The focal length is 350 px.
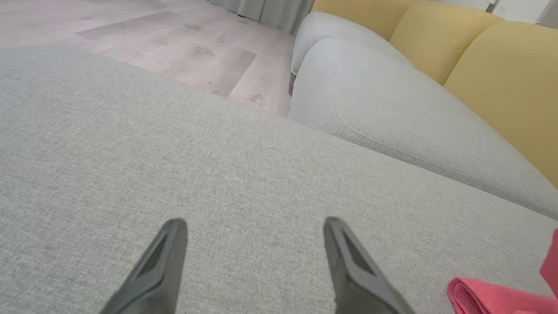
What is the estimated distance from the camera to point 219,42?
2.286 m

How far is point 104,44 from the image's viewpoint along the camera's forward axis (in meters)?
1.538

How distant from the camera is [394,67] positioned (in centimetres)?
122.1

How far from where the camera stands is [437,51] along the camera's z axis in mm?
1836

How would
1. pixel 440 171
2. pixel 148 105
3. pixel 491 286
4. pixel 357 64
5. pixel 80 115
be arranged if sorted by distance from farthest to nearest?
1. pixel 357 64
2. pixel 440 171
3. pixel 148 105
4. pixel 80 115
5. pixel 491 286

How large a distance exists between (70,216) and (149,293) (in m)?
0.143

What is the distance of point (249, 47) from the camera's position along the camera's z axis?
248.0 cm

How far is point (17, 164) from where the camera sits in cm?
20.5

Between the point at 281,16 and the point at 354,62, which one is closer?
the point at 354,62

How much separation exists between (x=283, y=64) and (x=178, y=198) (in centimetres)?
229.8

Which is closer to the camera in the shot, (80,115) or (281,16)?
(80,115)

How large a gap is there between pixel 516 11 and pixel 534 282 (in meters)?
2.069

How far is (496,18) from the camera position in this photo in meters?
1.598

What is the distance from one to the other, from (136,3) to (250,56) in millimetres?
905

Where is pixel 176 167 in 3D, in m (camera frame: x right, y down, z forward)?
(-0.076, 0.008, 0.256)

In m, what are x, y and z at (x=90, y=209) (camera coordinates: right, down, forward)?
(-0.109, 0.030, 0.194)

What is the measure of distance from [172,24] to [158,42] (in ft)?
1.630

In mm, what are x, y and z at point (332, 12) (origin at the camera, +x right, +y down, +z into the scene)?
(383, -1038, 2719)

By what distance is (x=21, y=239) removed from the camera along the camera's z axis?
0.533ft

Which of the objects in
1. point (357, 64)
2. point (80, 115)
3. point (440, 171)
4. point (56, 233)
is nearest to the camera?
point (56, 233)

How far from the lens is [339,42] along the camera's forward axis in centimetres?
140.0

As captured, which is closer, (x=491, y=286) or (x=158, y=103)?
(x=491, y=286)

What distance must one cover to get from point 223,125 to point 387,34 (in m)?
2.632
